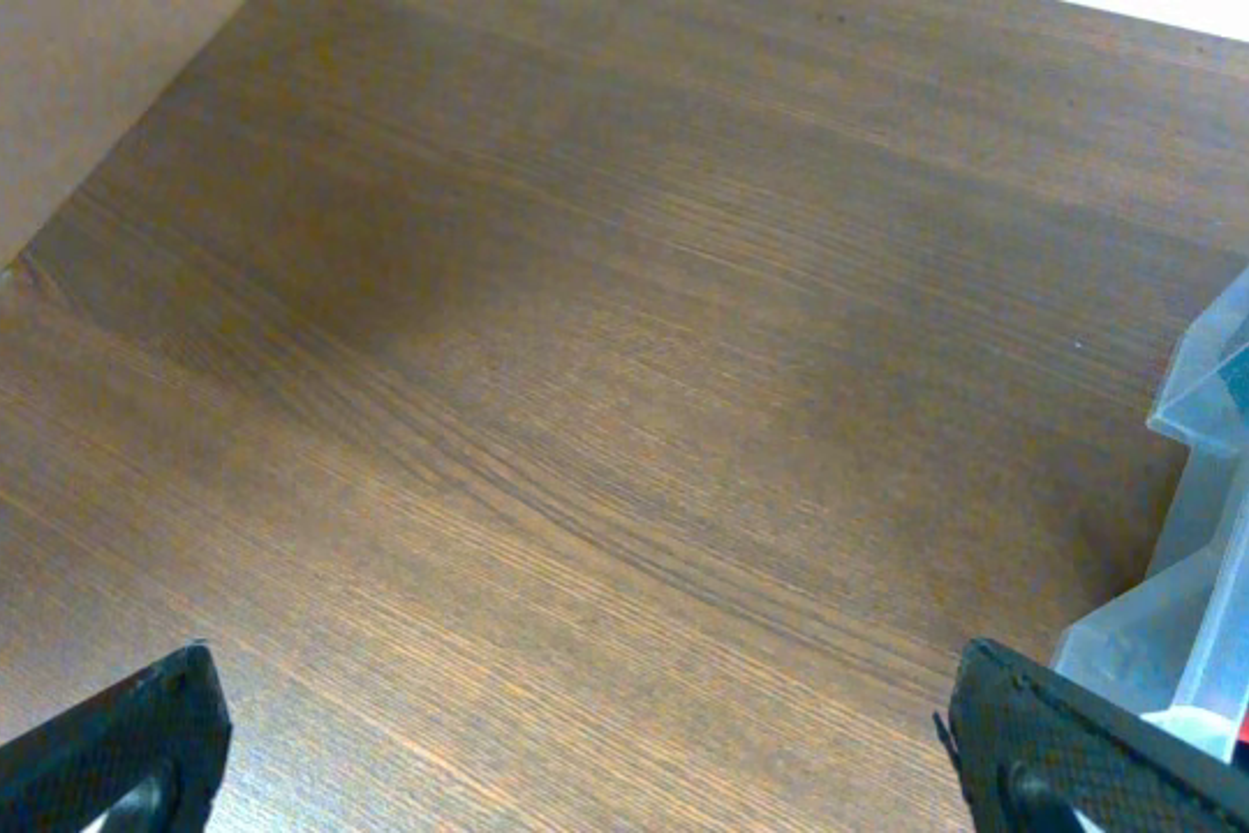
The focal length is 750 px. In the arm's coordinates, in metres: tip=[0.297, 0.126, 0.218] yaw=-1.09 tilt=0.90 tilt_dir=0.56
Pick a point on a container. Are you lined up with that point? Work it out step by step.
Container: at (1125, 644)
Where the gripper would land if lowered straight down: (646, 742)
Error right in the picture ≈ 0.168 m
Error up in the picture ≈ 0.030 m
Picture right, in the arm's axes = (cos(yaw), sin(yaw)) = (cos(-1.09), sin(-1.09)) = (0.462, -0.887)
Picture up, in the arm's axes = (-sin(yaw), cos(yaw)) = (0.887, 0.462)
Move = error right * picture right + error up * picture up = 0.168 * (0.462, -0.887) + 0.030 * (0.887, 0.462) = (0.104, -0.135) m
Goal = tip + move = (0.297, 0.126) + (0.104, -0.135) = (0.401, -0.009) m
Length of the move = sqrt(0.104^2 + (-0.135)^2) = 0.170 m
Lined up (within 0.02 m)? 0.170 >= 0.02, so no
